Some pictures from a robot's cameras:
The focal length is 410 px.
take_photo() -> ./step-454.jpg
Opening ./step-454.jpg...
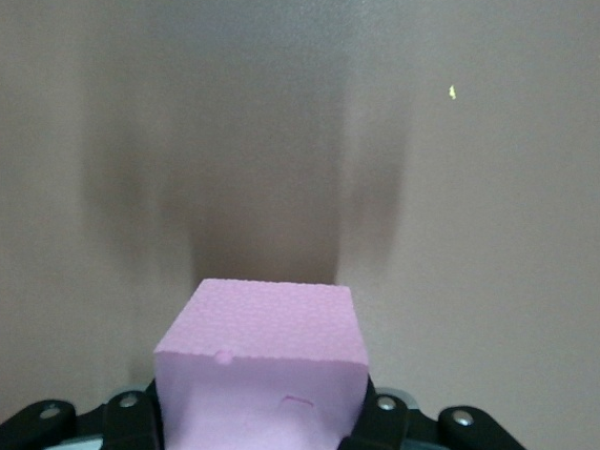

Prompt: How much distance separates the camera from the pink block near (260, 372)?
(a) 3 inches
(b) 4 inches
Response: b

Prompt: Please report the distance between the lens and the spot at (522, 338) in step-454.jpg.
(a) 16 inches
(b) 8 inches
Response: b

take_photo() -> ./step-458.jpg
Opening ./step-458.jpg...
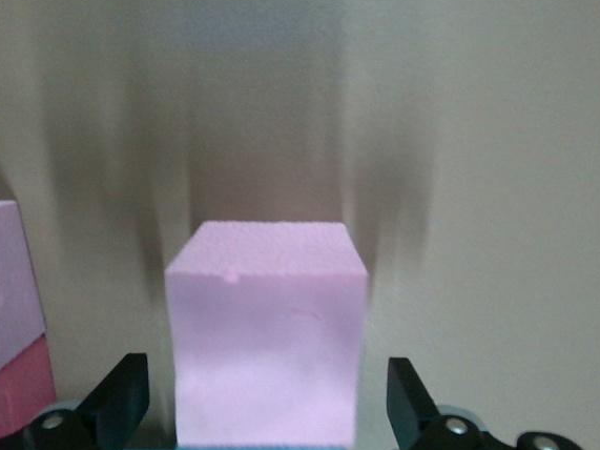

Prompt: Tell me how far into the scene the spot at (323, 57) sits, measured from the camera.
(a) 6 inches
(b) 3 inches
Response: a

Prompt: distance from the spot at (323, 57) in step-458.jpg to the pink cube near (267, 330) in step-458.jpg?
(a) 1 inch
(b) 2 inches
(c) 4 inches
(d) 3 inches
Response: c

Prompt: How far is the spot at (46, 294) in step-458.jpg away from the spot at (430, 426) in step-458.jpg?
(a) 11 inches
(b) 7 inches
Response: b

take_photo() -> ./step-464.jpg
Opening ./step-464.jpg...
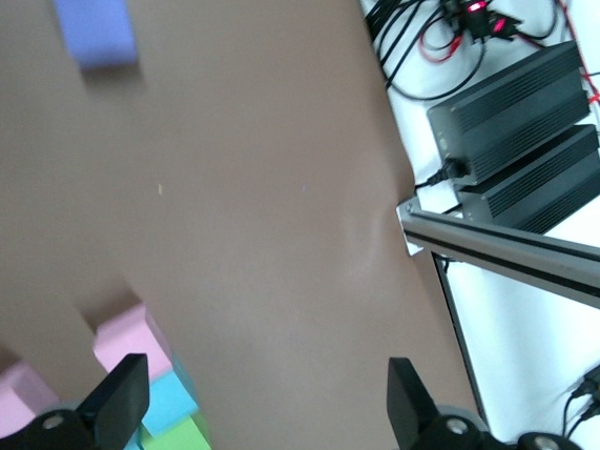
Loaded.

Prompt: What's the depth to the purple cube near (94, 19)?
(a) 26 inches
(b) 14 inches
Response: b

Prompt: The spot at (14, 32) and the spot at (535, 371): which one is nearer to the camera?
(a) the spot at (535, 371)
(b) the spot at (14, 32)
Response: b

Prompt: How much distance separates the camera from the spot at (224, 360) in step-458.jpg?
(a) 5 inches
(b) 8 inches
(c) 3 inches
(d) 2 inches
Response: a

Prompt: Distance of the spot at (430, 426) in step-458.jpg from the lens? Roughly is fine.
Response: 4 inches.

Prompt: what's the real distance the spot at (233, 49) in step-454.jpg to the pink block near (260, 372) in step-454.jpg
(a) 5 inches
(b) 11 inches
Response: a

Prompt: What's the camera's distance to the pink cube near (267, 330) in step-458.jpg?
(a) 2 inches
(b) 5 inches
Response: b

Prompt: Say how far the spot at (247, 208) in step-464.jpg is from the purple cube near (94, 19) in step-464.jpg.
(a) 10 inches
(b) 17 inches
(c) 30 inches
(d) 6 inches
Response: a

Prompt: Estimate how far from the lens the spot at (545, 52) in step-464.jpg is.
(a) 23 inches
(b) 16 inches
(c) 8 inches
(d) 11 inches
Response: a

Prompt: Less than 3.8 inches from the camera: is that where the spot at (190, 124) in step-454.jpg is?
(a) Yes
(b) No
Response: b

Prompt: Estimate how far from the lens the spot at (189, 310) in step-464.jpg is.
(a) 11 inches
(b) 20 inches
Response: b

